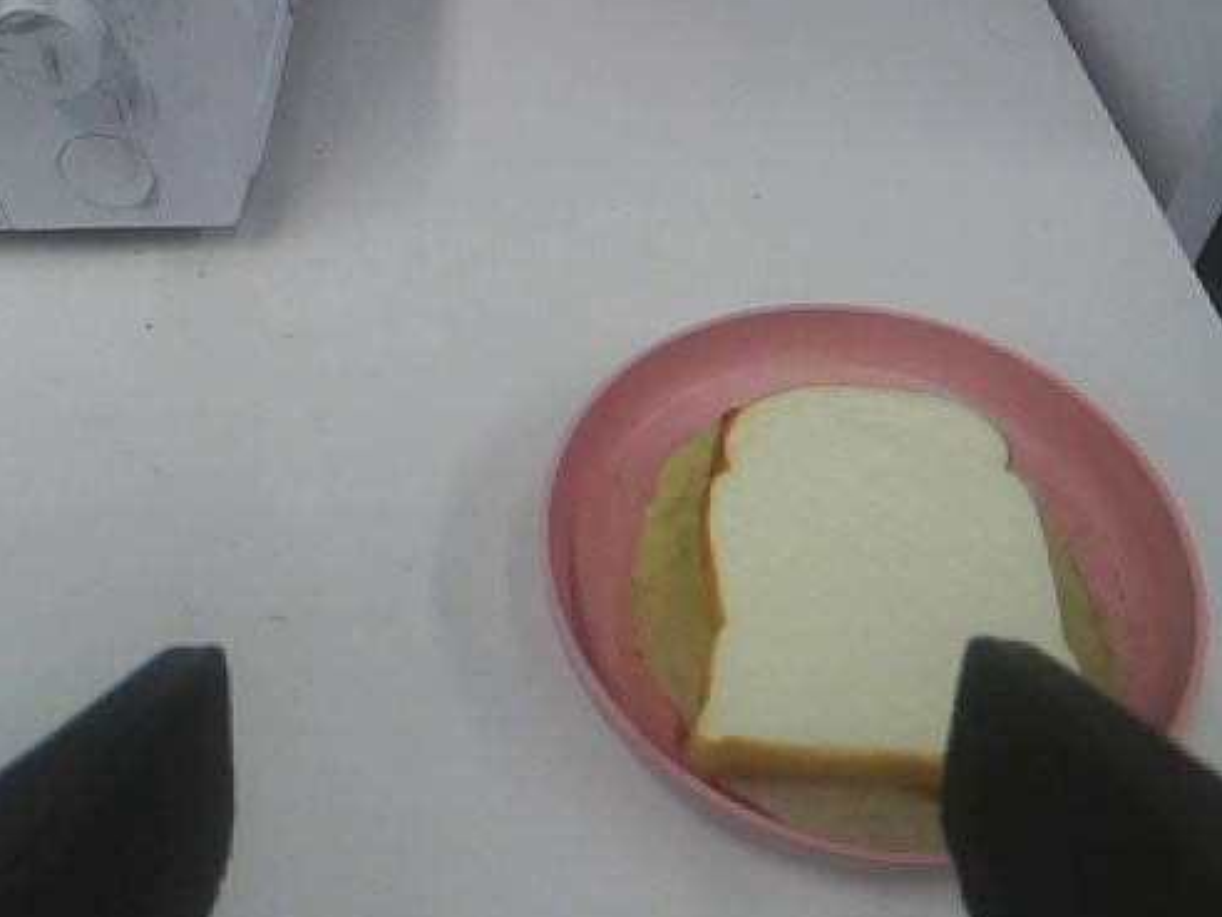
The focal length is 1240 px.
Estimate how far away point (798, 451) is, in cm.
39.3
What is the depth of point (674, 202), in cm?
55.3
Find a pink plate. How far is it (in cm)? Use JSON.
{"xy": [1123, 530], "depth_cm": 41.1}
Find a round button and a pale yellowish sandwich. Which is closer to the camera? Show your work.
Round button: at (103, 170), depth: about 49.1 cm
Pale yellowish sandwich: at (870, 520), depth: about 37.5 cm
Compare the depths: 37.5 < 49.1
Answer: pale yellowish sandwich
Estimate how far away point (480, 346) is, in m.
0.492
